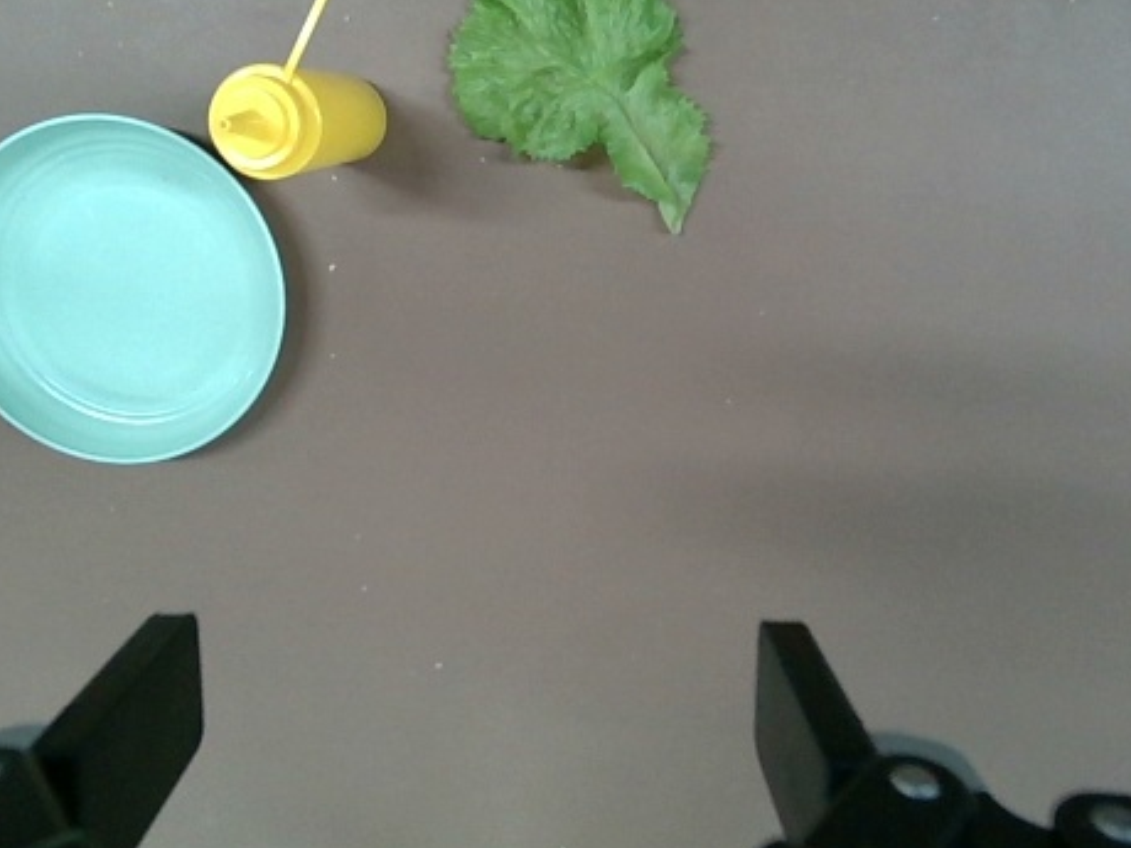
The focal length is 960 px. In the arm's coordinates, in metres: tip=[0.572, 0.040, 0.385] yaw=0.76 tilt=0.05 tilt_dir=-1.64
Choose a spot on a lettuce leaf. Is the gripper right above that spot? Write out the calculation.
Lettuce leaf: at (581, 72)
Going straight down, the gripper lands at: (551, 297)
Error right in the picture ≈ 0.019 m
Error up in the picture ≈ 0.124 m
Picture right, in the arm's axes = (cos(yaw), sin(yaw)) = (cos(0.76), sin(0.76)) = (0.725, 0.689)
Picture up, in the arm's axes = (-sin(yaw), cos(yaw)) = (-0.689, 0.725)
Move = error right · picture right + error up · picture up = 0.019 · (0.725, 0.689) + 0.124 · (-0.689, 0.725) = (-0.072, 0.103) m
Target = tip + move = (0.572, 0.040) + (-0.072, 0.103) = (0.500, 0.143) m
Length of the move = √((-0.072)² + 0.103²) = 0.126 m
Lined up (within 0.02 m)? 0.126 ≥ 0.02, so no
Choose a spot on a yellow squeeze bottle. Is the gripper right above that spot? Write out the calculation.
Yellow squeeze bottle: at (301, 121)
Going straight down, the gripper lands at: (551, 297)
Error right in the picture ≈ -0.096 m
Error up in the picture ≈ 0.097 m
Picture right, in the arm's axes = (cos(yaw), sin(yaw)) = (cos(0.76), sin(0.76)) = (0.725, 0.689)
Picture up, in the arm's axes = (-sin(yaw), cos(yaw)) = (-0.689, 0.725)
Move = error right · picture right + error up · picture up = -0.096 · (0.725, 0.689) + 0.097 · (-0.689, 0.725) = (-0.136, 0.004) m
Target = tip + move = (0.572, 0.040) + (-0.136, 0.004) = (0.436, 0.044) m
Length of the move = √((-0.136)² + 0.004²) = 0.136 m
Lined up (within 0.02 m)? 0.136 ≥ 0.02, so no
